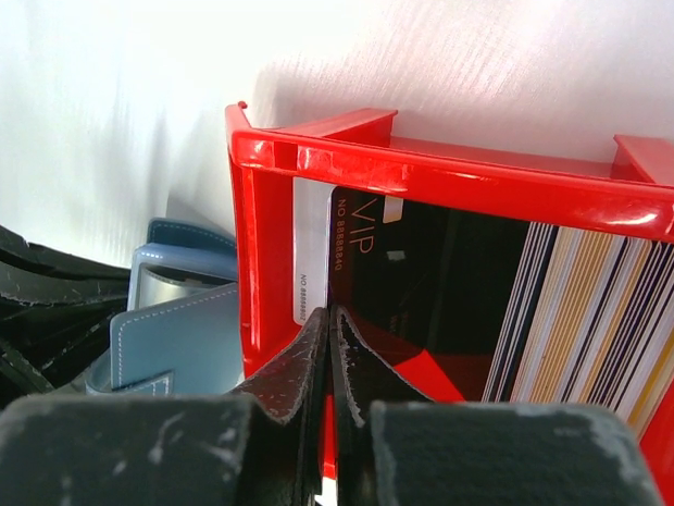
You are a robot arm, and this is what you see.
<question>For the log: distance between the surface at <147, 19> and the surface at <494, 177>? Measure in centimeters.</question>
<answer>19.7 centimeters</answer>
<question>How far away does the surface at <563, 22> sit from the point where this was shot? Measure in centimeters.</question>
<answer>13.7 centimeters</answer>
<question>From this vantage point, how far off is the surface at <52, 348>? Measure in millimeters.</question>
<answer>211 millimeters</answer>
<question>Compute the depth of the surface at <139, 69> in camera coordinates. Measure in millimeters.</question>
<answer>217 millimeters</answer>
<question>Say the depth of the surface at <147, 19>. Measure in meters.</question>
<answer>0.204 meters</answer>
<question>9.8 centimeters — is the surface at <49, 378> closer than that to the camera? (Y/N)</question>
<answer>N</answer>
